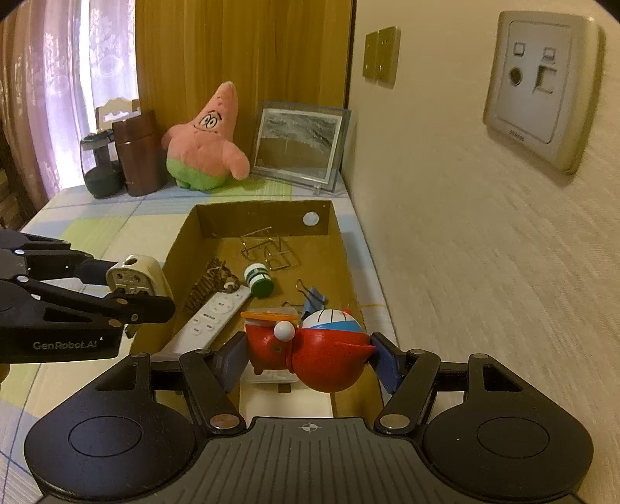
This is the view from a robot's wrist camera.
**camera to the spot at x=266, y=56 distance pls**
approximately 50.8 cm

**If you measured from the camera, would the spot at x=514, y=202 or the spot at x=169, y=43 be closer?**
the spot at x=514, y=202

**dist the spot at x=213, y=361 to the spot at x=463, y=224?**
approximately 19.4 cm

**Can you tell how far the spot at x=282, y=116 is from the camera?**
approximately 56.6 cm

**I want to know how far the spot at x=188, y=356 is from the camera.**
approximately 9.0 cm

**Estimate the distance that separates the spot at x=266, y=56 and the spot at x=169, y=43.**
approximately 23.3 cm

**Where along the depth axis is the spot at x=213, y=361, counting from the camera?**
approximately 9.7 cm

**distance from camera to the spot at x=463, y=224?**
approximately 19.7 cm

